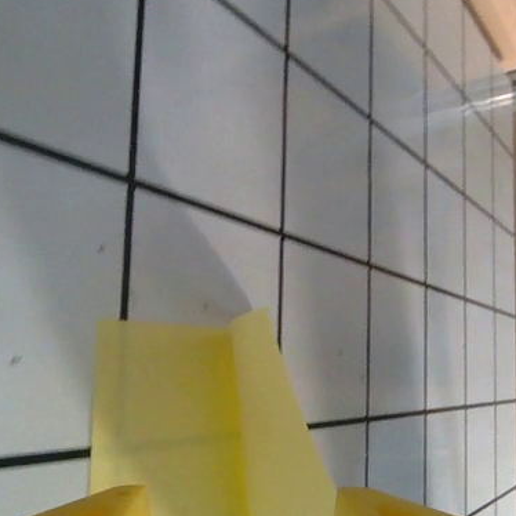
the yellow paper seen at (199, 421) ahead of fingertips along the gripper's pointing direction	11.8 centimetres
the yellow paper seen at (199, 421) lateral side relative to the gripper	left
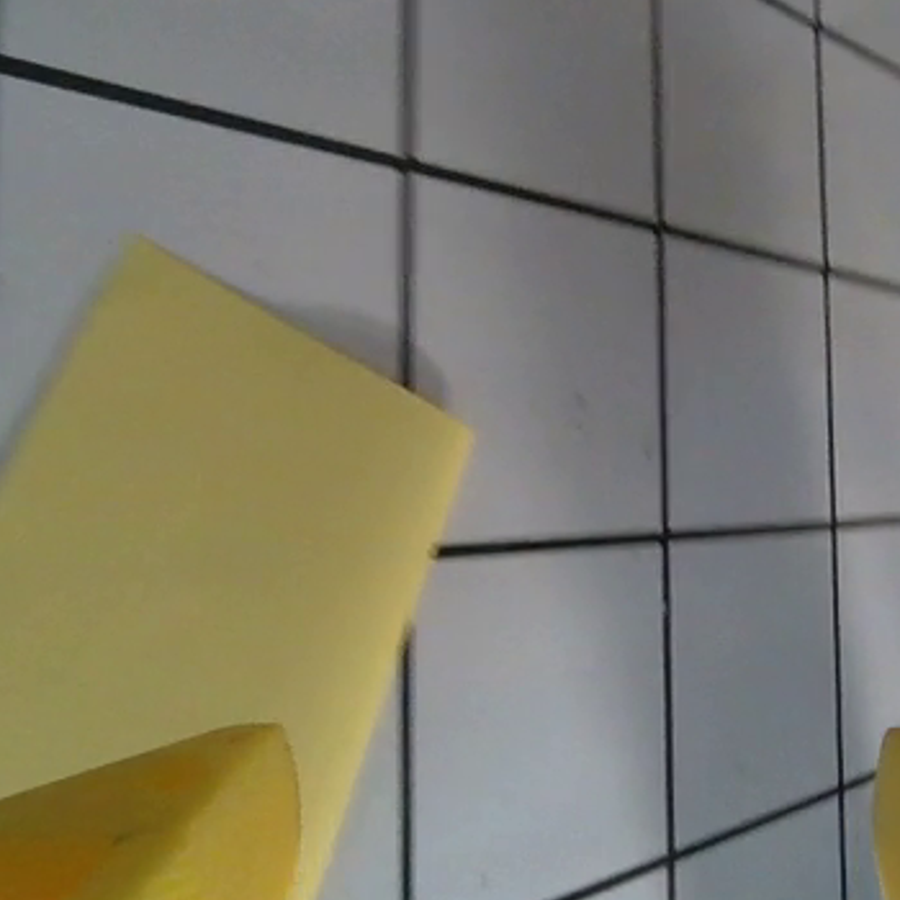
the yellow paper seen at (196, 554) ahead of fingertips along the gripper's pointing direction	11.2 centimetres
the yellow paper seen at (196, 554) lateral side relative to the gripper	left
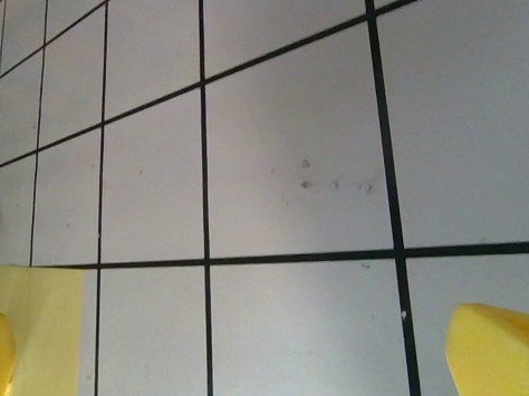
the yellow paper seen at (39, 299) ahead of fingertips along the gripper's pointing direction	19.3 centimetres
the yellow paper seen at (39, 299) lateral side relative to the gripper	left
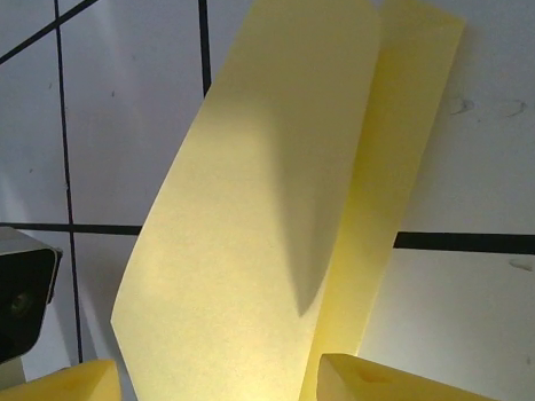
the paper seen at (421, 37) ahead of fingertips along the gripper's pointing direction	3.9 centimetres
the paper seen at (421, 37) lateral side relative to the gripper	right
